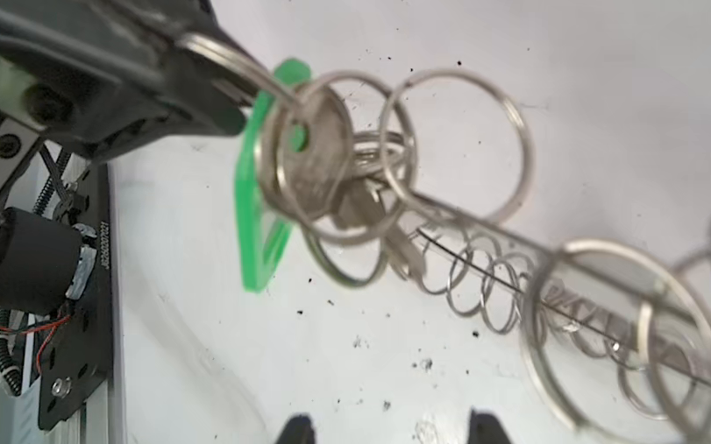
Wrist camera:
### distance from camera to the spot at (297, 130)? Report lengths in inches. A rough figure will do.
3 inches

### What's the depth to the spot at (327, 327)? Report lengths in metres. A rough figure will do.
0.28 metres

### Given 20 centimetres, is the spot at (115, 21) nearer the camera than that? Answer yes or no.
yes

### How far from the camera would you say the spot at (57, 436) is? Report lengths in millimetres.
415 millimetres

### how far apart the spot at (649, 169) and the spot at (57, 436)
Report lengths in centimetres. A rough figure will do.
39 centimetres

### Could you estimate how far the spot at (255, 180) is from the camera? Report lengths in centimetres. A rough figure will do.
8 centimetres

